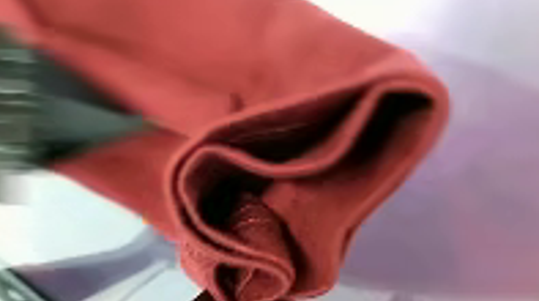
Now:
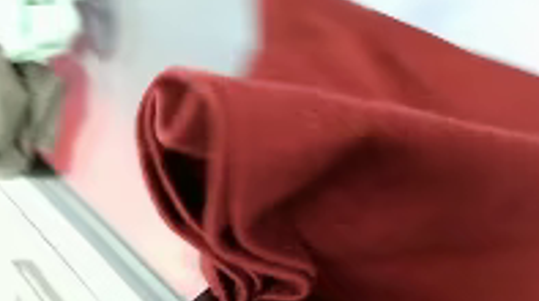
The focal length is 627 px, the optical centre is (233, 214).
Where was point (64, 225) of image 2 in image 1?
out of view
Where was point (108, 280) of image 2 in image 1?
out of view
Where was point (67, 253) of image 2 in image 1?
out of view
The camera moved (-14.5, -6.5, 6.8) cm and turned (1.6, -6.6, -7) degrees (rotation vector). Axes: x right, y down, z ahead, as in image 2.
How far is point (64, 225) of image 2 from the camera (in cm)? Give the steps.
Same point in image 1: out of view, so can't triangulate
Depth ≈ 78.7 cm
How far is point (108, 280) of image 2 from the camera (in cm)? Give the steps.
Same point in image 1: out of view, so can't triangulate
Depth ≈ 71.4 cm
